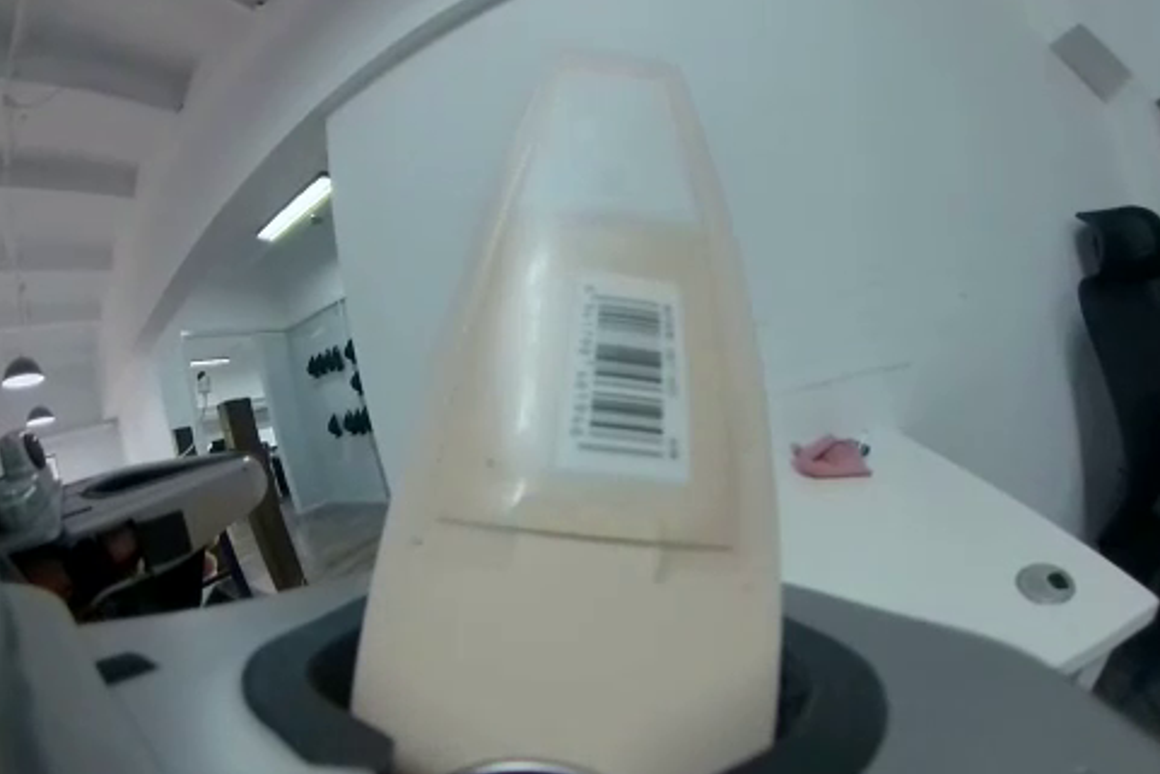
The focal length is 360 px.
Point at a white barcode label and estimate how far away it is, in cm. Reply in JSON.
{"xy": [628, 401], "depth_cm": 7.7}
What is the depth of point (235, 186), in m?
1.23
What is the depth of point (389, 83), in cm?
93.3
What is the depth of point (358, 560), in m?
2.54
